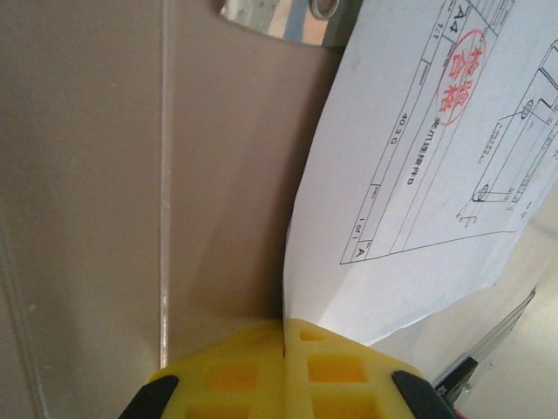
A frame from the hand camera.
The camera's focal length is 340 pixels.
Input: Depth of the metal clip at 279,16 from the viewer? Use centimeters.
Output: About 5.2 centimeters.
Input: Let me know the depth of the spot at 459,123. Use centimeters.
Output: About 11.0 centimeters.
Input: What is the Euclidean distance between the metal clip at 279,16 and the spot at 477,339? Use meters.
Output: About 0.405 meters.
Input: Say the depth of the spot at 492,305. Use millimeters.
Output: About 319 millimeters.
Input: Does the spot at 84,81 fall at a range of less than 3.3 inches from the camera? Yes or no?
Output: Yes.
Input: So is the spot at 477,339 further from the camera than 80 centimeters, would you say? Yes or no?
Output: No.
